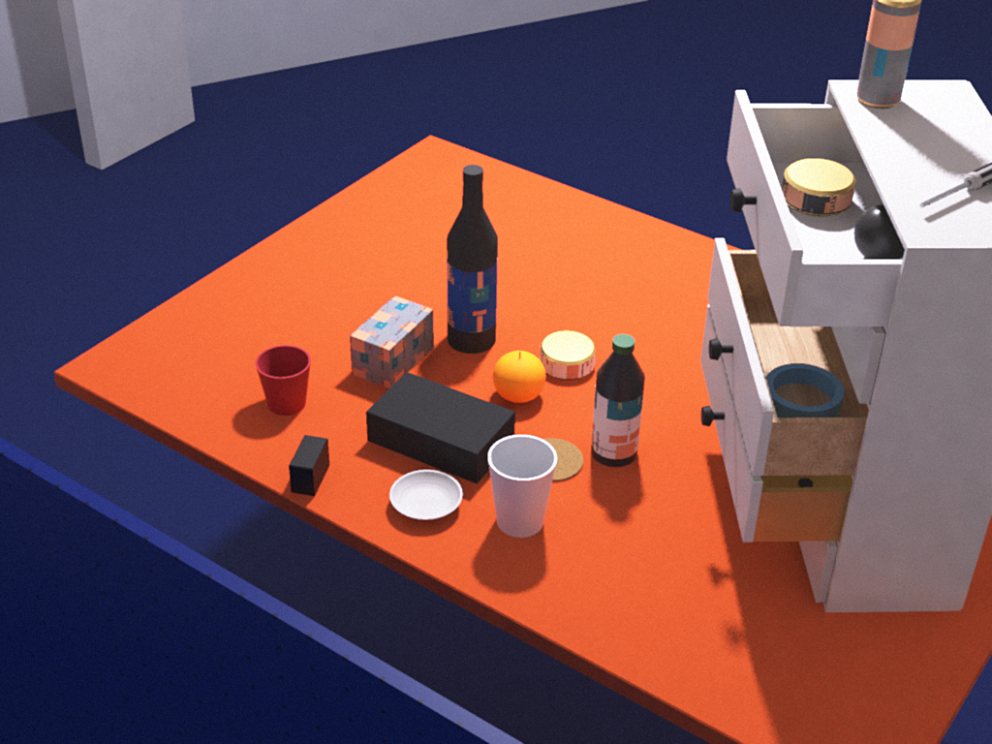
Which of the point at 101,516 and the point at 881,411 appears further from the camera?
the point at 101,516

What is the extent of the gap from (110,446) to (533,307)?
150.2 centimetres

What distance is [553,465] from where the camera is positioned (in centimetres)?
185.6

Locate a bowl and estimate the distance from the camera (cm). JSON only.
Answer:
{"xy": [425, 494], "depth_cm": 197.0}

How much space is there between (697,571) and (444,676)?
1.149 meters

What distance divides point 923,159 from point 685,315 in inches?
28.52

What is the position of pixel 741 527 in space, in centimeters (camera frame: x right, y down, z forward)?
(29.7, 18.8, 175.6)

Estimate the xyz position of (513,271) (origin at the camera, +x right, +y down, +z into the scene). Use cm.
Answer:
(3.0, -16.6, 241.1)

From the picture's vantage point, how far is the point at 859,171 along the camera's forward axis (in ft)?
5.961

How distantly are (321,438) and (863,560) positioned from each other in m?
0.734

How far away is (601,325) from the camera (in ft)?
7.522

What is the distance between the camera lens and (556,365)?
2.165 m

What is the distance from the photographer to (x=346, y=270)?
2405mm

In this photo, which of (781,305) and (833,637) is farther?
(833,637)

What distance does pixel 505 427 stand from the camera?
201.9 centimetres

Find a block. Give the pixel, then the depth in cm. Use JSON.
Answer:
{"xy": [309, 465], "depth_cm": 194.2}

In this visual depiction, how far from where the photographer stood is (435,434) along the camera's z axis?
6.534 ft

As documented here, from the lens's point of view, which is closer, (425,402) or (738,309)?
(738,309)

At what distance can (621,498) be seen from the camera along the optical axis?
1.976 m
